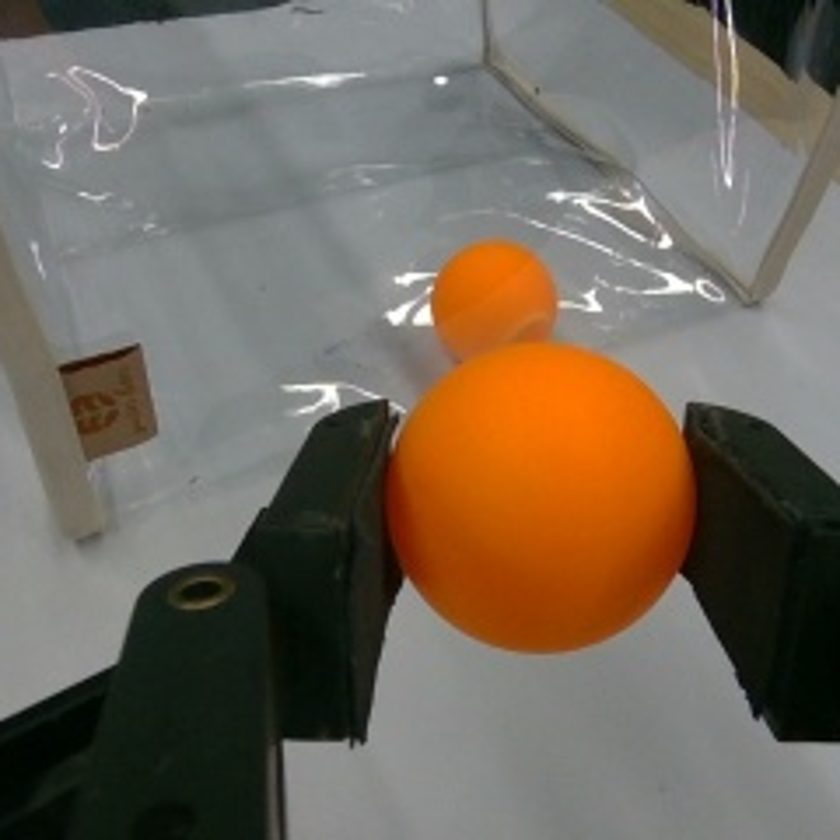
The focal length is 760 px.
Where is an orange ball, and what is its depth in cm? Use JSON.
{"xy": [540, 491], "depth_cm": 7.2}
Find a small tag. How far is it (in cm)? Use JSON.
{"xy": [106, 386], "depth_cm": 16.9}
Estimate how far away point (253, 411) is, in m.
0.23
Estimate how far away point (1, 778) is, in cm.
5.9
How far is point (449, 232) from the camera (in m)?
0.30
